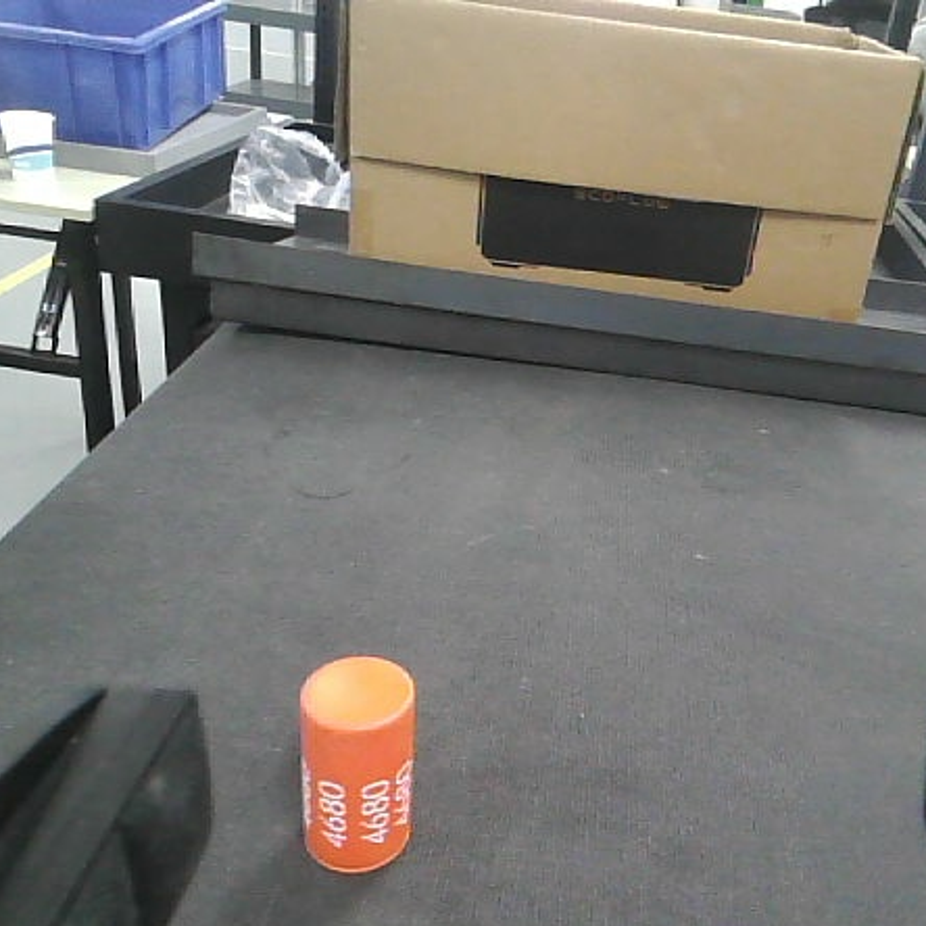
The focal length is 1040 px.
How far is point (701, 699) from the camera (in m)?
0.551
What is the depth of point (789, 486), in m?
0.772
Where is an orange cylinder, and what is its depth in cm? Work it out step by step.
Location: (359, 764)
Edge pixels: (358, 655), (358, 872)
Size in pixels = 872 - 655 = 217 px
Physical size ≈ 8.8 cm
Distance = focal length · physical size / size in pixels = 1040 · 8.8 / 217 = 42.2 cm
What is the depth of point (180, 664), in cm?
53.2
